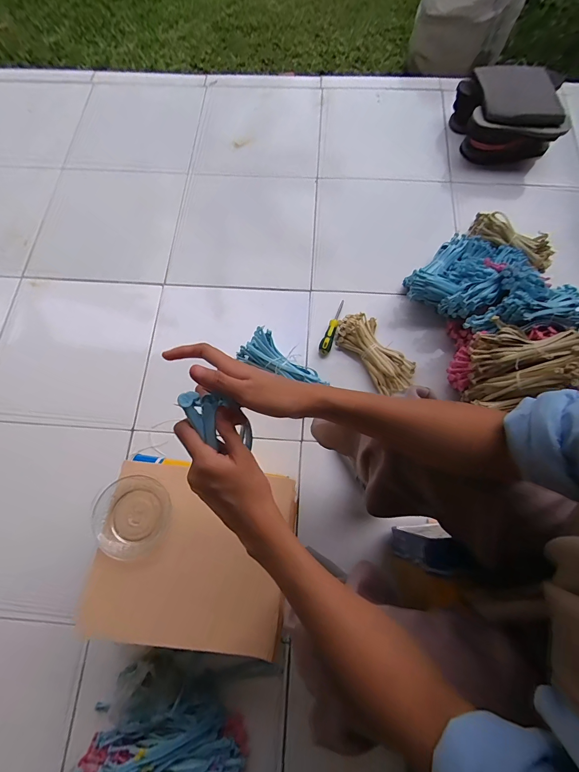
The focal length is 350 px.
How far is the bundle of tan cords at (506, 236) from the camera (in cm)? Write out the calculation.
Edge pixels: (474, 217), (552, 257)
Real size ≈ 22.8 cm
Size in pixels = √((552 − 474)² + (257 − 217)²) = 88 px
Distance = focal length × real size / size in pixels = 350 × 22.8 / 88 = 90.7 cm
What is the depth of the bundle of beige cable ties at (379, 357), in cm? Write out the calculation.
Edge pixels: (343, 317), (408, 388)
Real size ≈ 23.2 cm
Size in pixels = √((408 − 343)² + (388 − 317)²) = 96 px
Distance = focal length × real size / size in pixels = 350 × 23.2 / 96 = 84.6 cm
